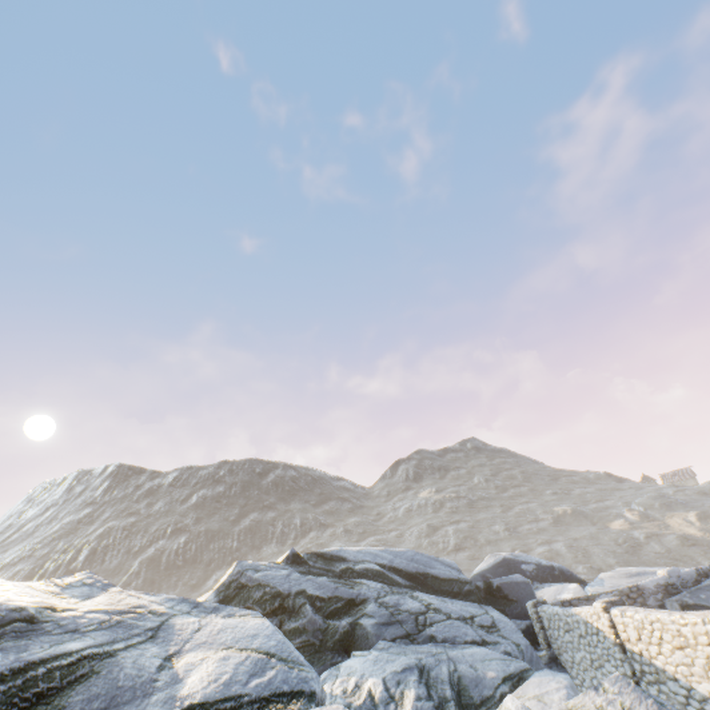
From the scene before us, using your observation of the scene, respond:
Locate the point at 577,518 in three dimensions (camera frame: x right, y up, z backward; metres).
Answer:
(36.91, -28.17, -70.27)

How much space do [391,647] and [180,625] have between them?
6.00 meters

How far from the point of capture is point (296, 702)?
6.87 metres

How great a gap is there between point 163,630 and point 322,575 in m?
9.88

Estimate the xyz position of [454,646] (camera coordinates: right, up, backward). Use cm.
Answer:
(283, -849, -1170)

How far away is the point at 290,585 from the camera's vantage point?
16.2m

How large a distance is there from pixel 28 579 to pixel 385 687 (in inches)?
3548

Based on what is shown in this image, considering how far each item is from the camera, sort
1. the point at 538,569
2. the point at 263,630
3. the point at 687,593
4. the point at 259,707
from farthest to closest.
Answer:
the point at 538,569 > the point at 687,593 > the point at 263,630 > the point at 259,707

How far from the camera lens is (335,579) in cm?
1724

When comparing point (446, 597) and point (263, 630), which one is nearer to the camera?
point (263, 630)

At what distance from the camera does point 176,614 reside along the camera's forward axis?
10460mm

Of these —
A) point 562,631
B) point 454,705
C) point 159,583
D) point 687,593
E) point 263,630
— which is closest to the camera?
point 454,705

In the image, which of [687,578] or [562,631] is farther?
[687,578]

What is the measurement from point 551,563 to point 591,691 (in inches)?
1081

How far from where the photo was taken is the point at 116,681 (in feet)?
23.6

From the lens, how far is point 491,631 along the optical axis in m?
14.9

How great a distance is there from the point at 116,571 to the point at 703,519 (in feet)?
304

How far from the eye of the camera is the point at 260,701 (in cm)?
676

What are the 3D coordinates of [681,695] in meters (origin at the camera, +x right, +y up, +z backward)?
(7.90, -8.40, -9.97)

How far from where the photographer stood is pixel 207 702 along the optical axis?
6.55 metres

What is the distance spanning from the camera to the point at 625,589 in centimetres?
1822

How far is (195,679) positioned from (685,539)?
6537 centimetres

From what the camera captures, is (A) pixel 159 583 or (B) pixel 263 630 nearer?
(B) pixel 263 630
